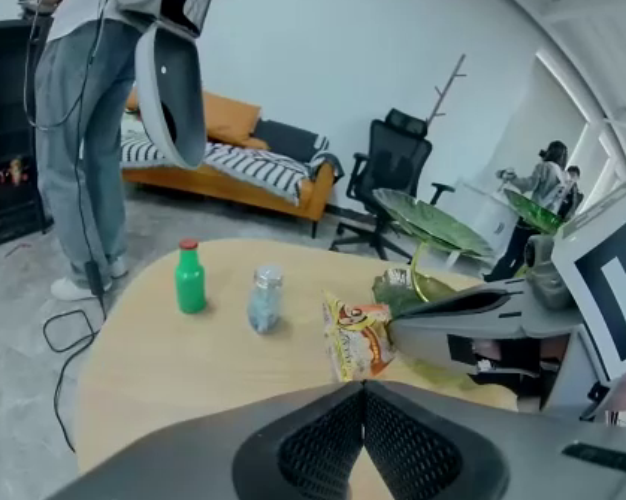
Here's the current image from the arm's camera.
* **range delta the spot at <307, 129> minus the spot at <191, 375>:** 1.61m
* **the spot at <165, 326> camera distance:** 0.25m
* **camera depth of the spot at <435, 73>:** 1.56m
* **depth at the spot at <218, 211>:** 1.62m
